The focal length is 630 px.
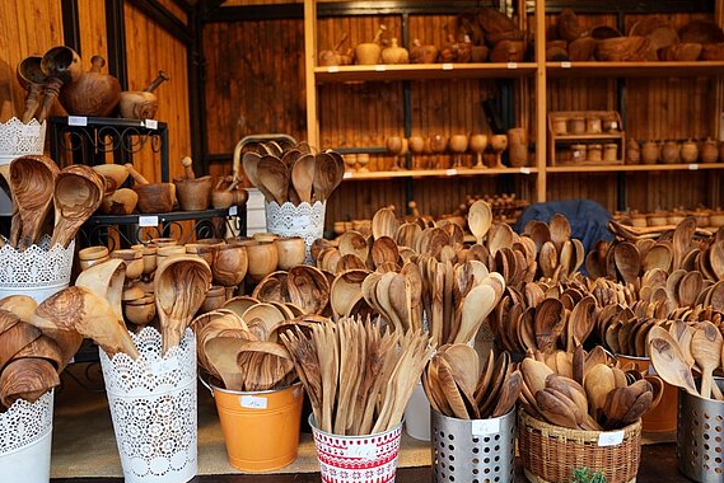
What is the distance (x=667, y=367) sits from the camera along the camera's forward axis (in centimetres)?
90

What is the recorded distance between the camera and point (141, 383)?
0.89m

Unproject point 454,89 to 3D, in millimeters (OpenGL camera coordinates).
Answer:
(629, 1029, -4232)

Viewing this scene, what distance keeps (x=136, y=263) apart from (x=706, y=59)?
3.83 meters

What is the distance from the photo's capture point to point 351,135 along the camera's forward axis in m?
4.21

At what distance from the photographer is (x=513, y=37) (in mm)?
3700

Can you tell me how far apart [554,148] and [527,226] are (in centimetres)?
233

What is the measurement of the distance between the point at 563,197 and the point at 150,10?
9.33ft

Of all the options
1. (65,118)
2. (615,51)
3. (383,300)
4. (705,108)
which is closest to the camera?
(383,300)

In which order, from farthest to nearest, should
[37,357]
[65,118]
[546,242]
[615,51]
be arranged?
[615,51], [65,118], [546,242], [37,357]

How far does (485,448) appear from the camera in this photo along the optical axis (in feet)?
2.69

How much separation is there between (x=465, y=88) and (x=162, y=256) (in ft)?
11.3

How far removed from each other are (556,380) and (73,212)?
2.78ft

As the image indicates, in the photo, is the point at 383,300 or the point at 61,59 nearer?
the point at 383,300

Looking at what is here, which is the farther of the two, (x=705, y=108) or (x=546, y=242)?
(x=705, y=108)

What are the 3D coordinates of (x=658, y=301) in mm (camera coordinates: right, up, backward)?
(533, -109, -1125)

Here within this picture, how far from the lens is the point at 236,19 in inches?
165

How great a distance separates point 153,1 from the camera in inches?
132

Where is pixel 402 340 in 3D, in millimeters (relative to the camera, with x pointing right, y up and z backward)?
(55, -133, -847)

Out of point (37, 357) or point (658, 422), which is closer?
point (37, 357)

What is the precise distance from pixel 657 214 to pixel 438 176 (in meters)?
1.34

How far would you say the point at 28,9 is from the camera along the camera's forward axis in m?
2.09

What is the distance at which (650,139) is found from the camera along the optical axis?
4.35 meters
